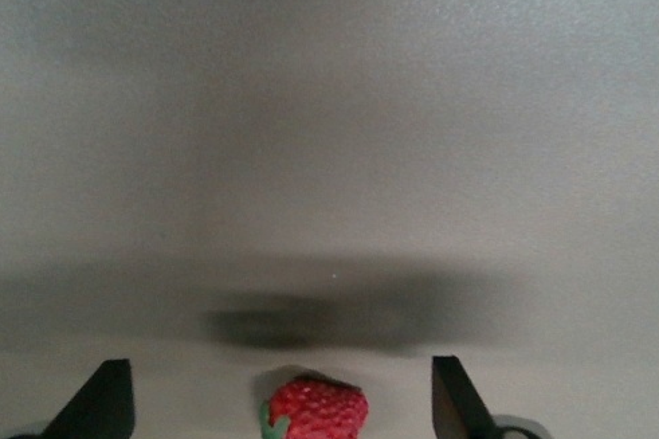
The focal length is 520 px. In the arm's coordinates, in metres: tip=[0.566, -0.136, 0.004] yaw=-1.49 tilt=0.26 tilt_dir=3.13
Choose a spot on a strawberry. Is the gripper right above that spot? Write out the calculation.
Strawberry: at (312, 419)
Where the gripper would land: (285, 350)
Gap right in the picture ≈ 0.009 m
Gap up in the picture ≈ -0.008 m
Picture right, in the arm's axes = (cos(yaw), sin(yaw)) = (cos(-1.49), sin(-1.49)) = (0.081, -0.997)
Picture up, in the arm's axes = (-sin(yaw), cos(yaw)) = (0.997, 0.081)
Move = gap right · picture right + gap up · picture up = 0.009 · (0.081, -0.997) + (-0.008) · (0.997, 0.081) = (-0.007, -0.010) m
New position = tip + move = (0.566, -0.136) + (-0.007, -0.010) = (0.559, -0.146) m
Length of the move = √((-0.007)² + (-0.010)²) = 0.012 m
Lined up (within 0.02 m)? 0.012 < 0.02, so yes
